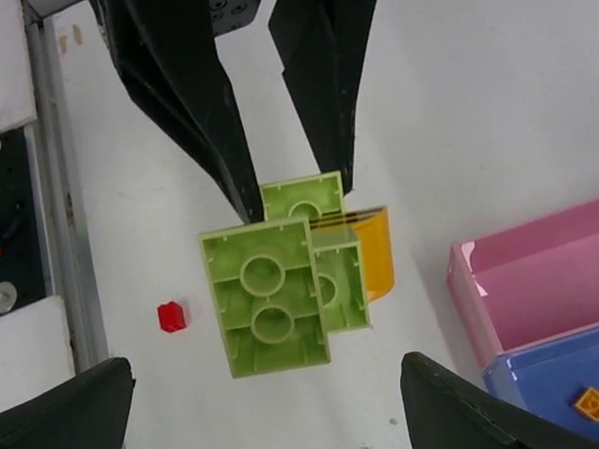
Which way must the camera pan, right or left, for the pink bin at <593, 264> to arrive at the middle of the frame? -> right
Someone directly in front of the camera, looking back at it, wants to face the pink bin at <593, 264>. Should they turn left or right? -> left
